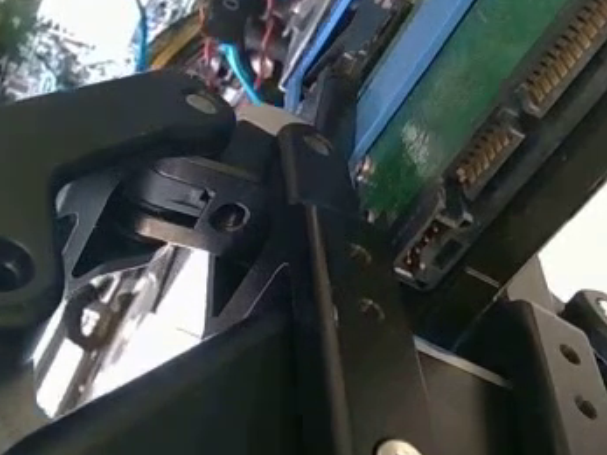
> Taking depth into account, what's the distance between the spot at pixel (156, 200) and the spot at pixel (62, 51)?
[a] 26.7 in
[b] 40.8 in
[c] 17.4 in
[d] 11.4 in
[d] 11.4 in
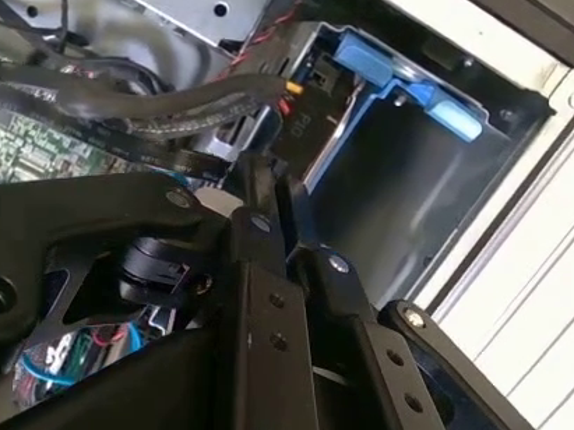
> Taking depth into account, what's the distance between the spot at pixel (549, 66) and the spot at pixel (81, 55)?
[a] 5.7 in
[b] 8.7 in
[b] 8.7 in
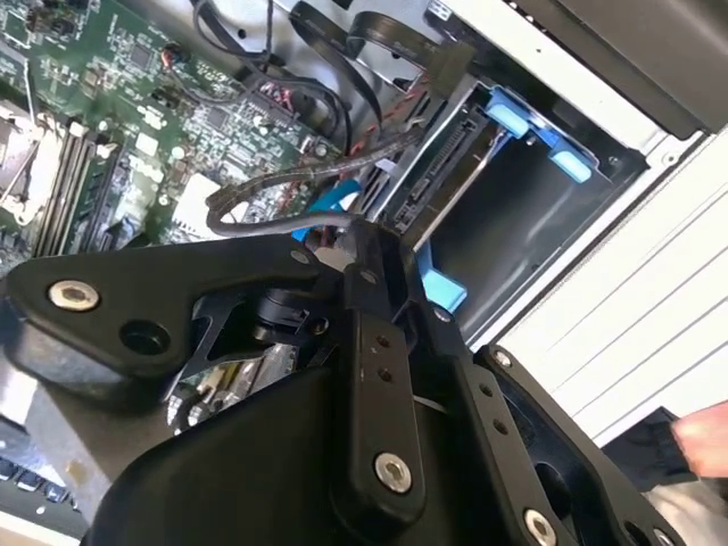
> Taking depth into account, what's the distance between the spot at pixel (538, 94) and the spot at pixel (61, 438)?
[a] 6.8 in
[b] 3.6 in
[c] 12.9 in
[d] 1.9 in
[a] 6.8 in
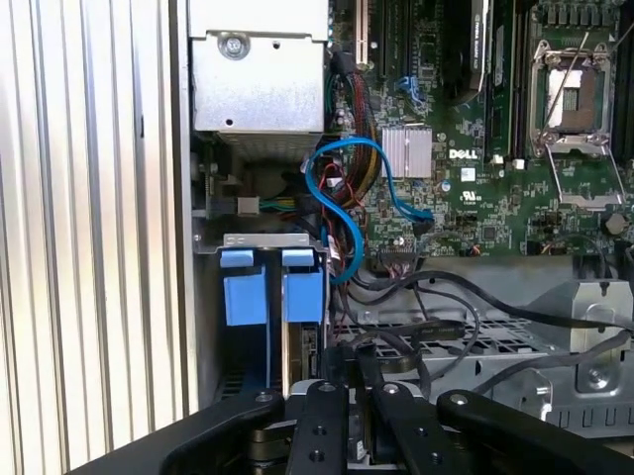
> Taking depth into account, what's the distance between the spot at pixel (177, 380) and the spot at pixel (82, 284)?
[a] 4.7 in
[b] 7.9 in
[a] 4.7 in
